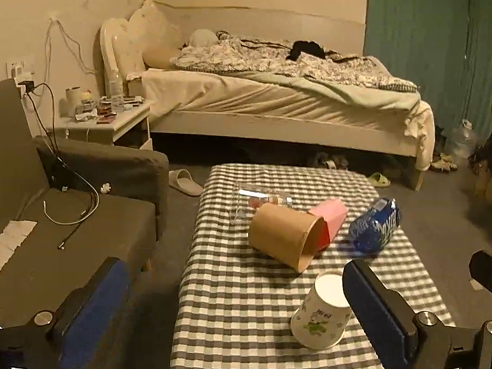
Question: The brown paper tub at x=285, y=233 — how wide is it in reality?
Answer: 7.2cm

